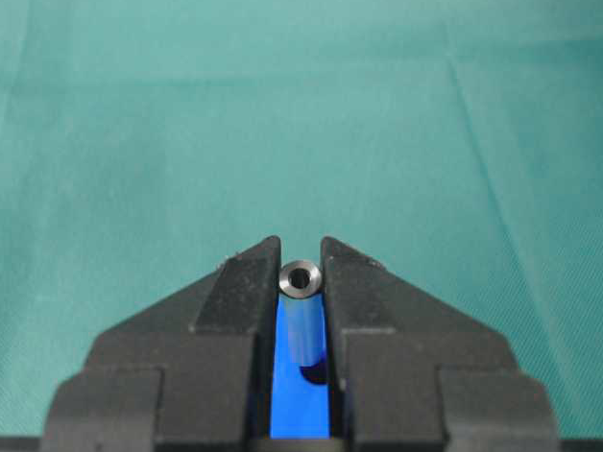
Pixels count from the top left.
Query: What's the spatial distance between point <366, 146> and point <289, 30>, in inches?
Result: Best guess: 3.7 inches.
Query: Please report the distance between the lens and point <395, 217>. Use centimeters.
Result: About 29.2 centimeters.
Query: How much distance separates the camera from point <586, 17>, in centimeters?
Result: Around 36.4 centimeters.
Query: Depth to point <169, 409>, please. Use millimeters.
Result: 78 millimeters from the camera.
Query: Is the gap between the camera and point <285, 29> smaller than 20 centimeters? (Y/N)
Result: N
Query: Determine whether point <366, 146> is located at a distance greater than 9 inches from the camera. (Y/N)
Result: Y
